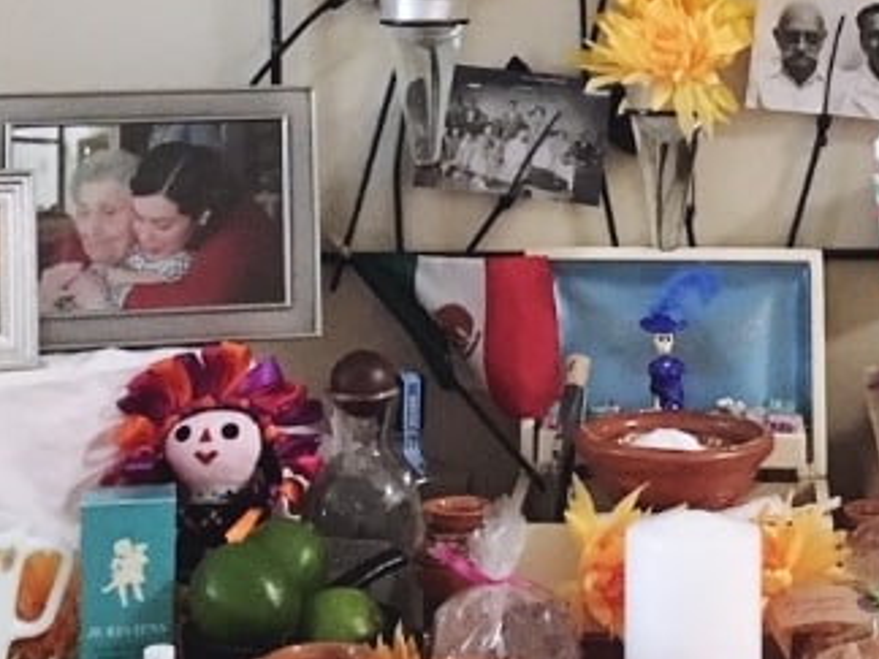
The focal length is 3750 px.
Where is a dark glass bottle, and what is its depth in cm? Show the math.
Position in the image: (370, 489)
Edges: (354, 348), (392, 627)
Size in pixels = sqrt((392 - 354)^2 + (627 - 348)^2) = 282 px
Physical size ≈ 17.6 cm
Distance = focal length * physical size / size in pixels = 3750 * 17.6 / 282 = 234.0 cm
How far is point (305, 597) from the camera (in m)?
2.249
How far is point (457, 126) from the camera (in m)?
2.529
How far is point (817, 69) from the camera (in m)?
2.538
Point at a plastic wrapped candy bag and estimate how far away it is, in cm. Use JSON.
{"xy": [519, 638], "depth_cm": 222.1}
